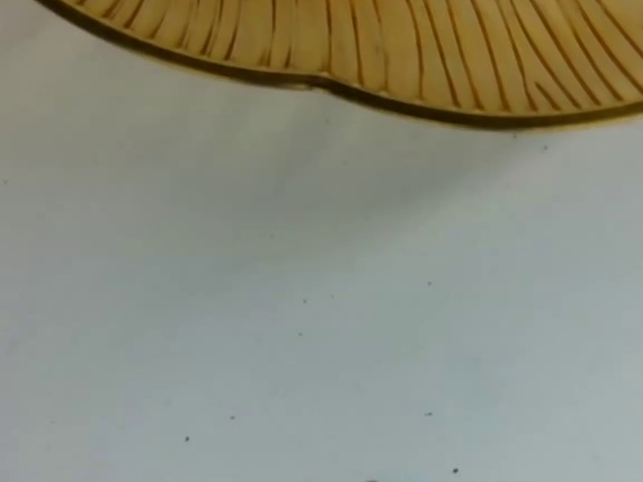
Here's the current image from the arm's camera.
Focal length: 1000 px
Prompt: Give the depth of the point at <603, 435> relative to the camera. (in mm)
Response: 234 millimeters

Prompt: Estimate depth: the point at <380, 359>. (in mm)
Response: 230 millimeters

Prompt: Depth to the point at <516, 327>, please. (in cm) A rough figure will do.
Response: 23 centimeters

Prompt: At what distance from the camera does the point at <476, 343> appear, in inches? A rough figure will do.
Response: 9 inches

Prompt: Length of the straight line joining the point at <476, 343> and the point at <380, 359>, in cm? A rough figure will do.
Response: 2 centimeters

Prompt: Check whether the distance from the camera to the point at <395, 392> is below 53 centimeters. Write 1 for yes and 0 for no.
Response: 1

